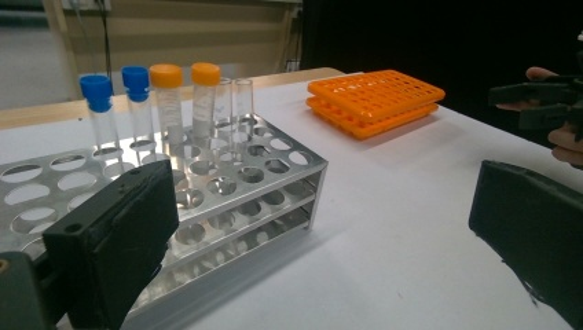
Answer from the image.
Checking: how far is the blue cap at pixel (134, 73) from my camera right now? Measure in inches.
That's 7.3 in.

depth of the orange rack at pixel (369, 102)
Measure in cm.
The camera is 43.7 cm from the orange rack at pixel (369, 102).

